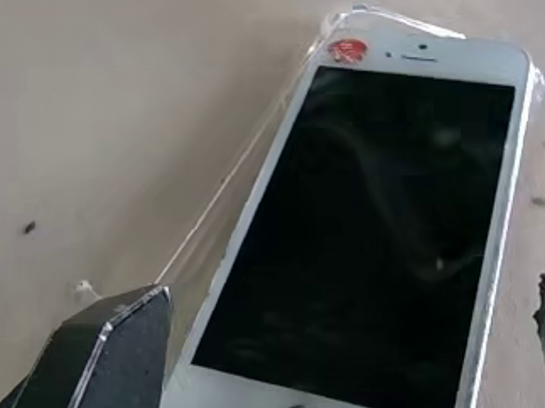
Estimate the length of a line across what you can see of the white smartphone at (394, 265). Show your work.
True size ≈ 5.7 cm
Edges: (236, 224), (496, 292)
Apparent size = √((496 - 236)² + (292 - 224)²) = 269 px
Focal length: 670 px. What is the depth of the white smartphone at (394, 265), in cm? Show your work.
Distance = focal length × true size / apparent size = 670 × 5.7 / 269 = 14.2 cm
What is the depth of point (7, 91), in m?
0.187
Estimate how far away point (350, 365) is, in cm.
12.9
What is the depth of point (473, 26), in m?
0.195
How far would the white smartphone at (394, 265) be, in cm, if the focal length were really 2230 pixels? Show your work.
Distance = focal length × true size / apparent size = 2230 × 5.7 / 269 = 47.3 cm
